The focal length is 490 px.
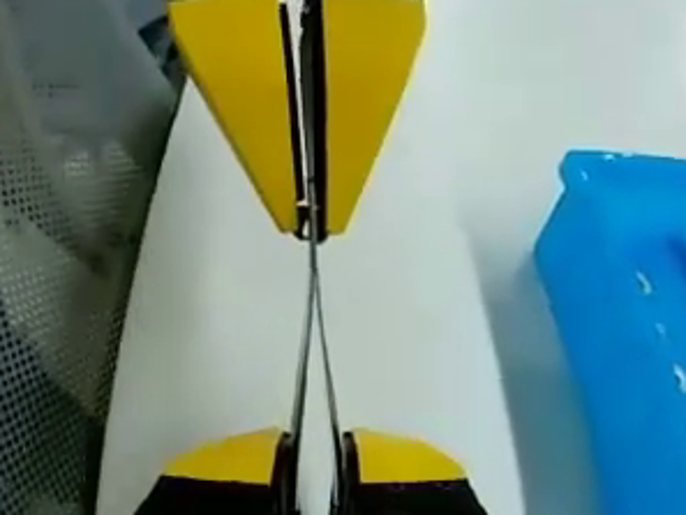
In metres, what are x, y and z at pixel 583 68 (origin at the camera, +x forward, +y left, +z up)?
(0.329, -0.193, 0.142)

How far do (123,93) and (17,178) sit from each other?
7.6 cm

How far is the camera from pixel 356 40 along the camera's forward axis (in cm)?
8.3

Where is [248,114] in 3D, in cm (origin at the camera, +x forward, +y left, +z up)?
(8.2, 1.7, 2.5)

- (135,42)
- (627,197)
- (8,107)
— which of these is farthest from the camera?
(135,42)

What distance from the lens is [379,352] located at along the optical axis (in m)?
0.18

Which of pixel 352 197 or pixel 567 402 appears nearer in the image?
pixel 352 197

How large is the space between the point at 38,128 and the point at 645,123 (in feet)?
1.23

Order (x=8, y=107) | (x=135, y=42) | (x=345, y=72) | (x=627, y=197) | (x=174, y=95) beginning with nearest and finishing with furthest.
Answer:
(x=345, y=72) → (x=8, y=107) → (x=627, y=197) → (x=135, y=42) → (x=174, y=95)

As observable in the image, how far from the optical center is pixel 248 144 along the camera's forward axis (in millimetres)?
84

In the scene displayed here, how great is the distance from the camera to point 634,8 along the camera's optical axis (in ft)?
1.50

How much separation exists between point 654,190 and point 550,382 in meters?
0.10

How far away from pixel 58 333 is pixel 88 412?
0.04 meters

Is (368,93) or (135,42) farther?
(135,42)

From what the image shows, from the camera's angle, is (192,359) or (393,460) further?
(192,359)

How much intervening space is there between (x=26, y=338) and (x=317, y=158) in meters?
0.15

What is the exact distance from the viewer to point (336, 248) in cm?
20.2

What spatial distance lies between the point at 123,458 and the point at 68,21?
0.19 meters

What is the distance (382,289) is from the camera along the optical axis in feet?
0.63

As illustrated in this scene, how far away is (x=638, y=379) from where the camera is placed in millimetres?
134

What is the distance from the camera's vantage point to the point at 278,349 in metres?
0.17

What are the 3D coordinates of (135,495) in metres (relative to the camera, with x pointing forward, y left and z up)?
(0.134, 0.064, -0.079)

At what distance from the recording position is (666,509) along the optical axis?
0.11 meters
